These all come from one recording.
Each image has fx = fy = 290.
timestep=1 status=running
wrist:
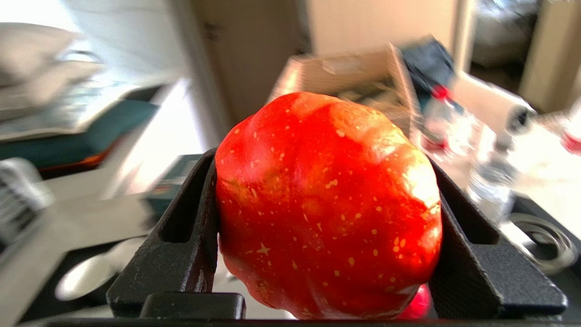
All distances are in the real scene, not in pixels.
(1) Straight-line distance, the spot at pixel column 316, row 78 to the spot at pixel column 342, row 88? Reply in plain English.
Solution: roughly 0.082 metres
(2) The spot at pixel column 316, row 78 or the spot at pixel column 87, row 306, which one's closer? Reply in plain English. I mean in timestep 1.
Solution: The spot at pixel column 87, row 306 is nearer the lens.
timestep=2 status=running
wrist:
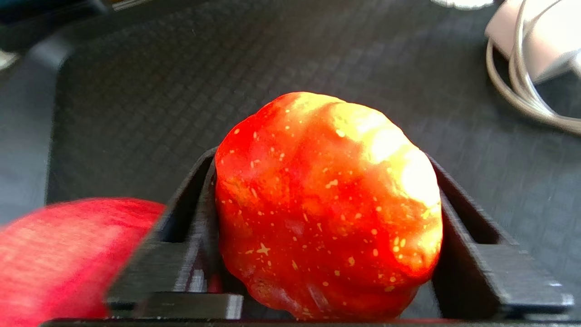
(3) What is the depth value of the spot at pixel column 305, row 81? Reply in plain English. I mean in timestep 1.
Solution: The camera is 0.856 metres from the spot at pixel column 305, row 81.
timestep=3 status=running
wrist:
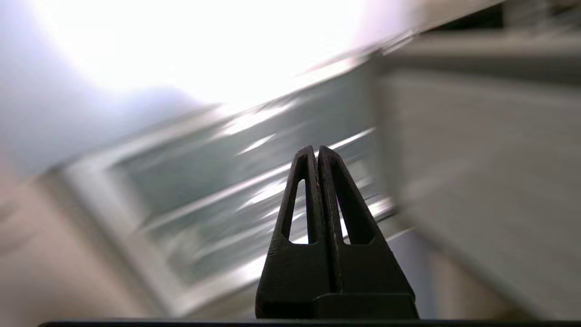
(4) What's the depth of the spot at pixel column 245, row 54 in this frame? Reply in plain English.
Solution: Around 0.387 metres.
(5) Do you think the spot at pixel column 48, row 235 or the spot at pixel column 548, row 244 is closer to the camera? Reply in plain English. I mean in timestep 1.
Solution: the spot at pixel column 548, row 244
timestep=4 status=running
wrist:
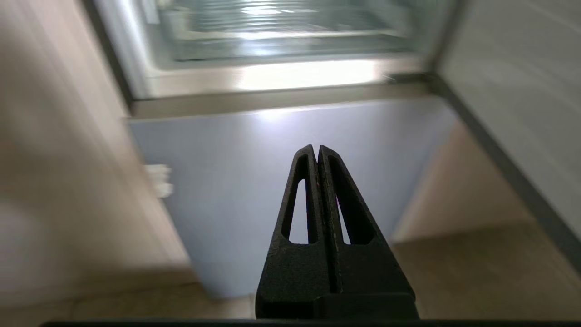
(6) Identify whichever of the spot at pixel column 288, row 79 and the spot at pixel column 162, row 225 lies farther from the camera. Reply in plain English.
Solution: That would be the spot at pixel column 162, row 225.
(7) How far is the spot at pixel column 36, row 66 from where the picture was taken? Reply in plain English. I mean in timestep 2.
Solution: Somewhere near 0.212 metres.
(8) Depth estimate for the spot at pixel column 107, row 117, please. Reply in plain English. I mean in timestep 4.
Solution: About 0.564 metres.
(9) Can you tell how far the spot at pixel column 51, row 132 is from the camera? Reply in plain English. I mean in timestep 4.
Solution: Roughly 0.565 metres from the viewpoint.
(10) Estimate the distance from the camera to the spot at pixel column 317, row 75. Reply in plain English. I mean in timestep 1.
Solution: Estimated at 0.848 metres.
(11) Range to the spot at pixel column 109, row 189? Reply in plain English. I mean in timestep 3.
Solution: The spot at pixel column 109, row 189 sits about 0.486 metres away.
